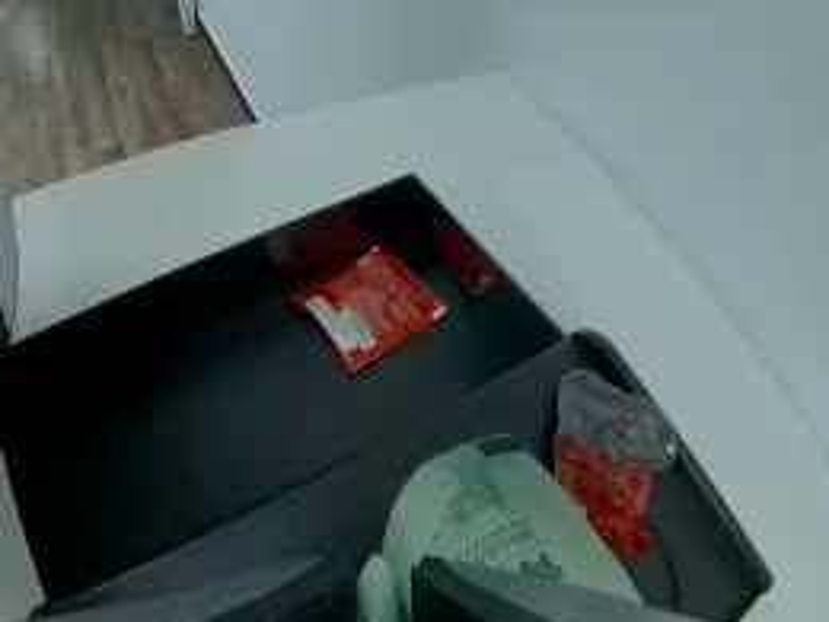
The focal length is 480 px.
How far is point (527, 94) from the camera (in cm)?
42.4
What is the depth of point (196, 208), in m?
0.304
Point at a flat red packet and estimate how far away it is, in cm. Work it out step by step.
Location: (374, 304)
Edges: (327, 337), (414, 272)
Span in the image = √((414 − 327)² + (337 − 272)²) = 109 px
Physical span ≈ 6.5 cm
Distance = focal length × physical span / span in the image = 480 × 6.5 / 109 = 28.6 cm
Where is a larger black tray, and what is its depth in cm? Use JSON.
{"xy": [183, 393], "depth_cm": 24.1}
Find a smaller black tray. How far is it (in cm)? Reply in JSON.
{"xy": [712, 527], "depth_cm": 16.9}
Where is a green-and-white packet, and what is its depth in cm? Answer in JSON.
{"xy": [476, 527], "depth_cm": 11.0}
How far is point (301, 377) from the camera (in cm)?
25.4
